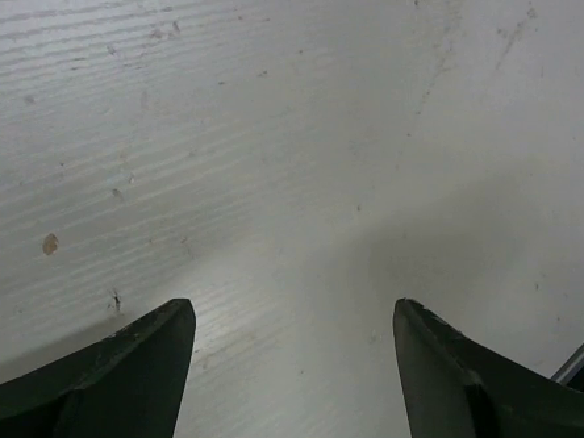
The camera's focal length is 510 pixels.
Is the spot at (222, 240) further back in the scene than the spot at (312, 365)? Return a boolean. False
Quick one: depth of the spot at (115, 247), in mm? 161 mm.
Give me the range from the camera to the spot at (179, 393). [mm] 134 mm.
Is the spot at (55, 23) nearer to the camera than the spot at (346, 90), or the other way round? The spot at (55, 23).
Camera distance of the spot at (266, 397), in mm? 199 mm.
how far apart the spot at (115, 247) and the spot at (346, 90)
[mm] 113 mm.
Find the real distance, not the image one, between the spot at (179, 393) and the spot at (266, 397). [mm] 72 mm.
